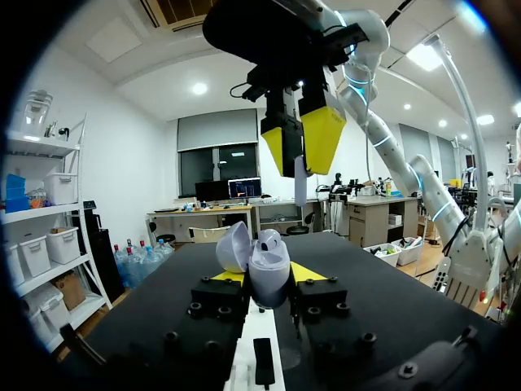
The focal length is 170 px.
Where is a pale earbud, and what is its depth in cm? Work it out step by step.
Position in the image: (299, 181)
Edges: (300, 155), (300, 206)
Span in the image = 206 - 155 = 51 px
Real span: about 3.0 cm
Distance = focal length * real span / span in the image = 170 * 3.0 / 51 = 10.0 cm
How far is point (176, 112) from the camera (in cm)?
247.0
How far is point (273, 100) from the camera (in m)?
0.124
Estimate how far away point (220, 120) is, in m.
2.912
